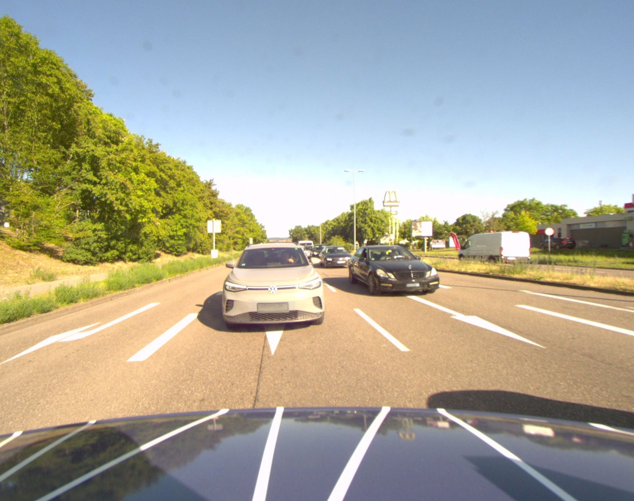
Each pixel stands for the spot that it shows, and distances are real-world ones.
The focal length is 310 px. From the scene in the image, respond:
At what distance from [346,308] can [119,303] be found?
720 cm

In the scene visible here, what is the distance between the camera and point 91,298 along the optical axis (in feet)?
27.5

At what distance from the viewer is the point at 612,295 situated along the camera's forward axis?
31.1ft

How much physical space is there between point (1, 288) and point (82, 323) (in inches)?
242

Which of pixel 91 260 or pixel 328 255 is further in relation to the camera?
pixel 328 255

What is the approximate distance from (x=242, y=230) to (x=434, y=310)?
7116 centimetres

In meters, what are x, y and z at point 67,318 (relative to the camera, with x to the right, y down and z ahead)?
(-6.31, 1.71, 7.18)

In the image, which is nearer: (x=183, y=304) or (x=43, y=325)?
(x=43, y=325)

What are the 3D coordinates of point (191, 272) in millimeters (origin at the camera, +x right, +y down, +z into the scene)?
(-7684, 1328, 18146)

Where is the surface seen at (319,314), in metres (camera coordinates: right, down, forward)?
(-0.01, 1.11, 5.50)

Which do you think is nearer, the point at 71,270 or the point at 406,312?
the point at 406,312

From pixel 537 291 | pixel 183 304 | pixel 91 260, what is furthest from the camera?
pixel 91 260

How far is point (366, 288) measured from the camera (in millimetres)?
10067

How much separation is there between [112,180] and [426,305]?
49.6 ft

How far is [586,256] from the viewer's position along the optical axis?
31540mm

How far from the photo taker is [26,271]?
1207 centimetres

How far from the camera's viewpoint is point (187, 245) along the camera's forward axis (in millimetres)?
32982

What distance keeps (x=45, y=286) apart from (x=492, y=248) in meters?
26.5

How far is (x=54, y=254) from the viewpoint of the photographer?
15.2 m

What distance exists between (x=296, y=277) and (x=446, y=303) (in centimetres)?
488

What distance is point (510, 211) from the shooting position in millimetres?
70531

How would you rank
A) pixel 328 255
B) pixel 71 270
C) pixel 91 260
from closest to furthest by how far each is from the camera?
pixel 71 270
pixel 91 260
pixel 328 255

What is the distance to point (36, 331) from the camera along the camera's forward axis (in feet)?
20.3
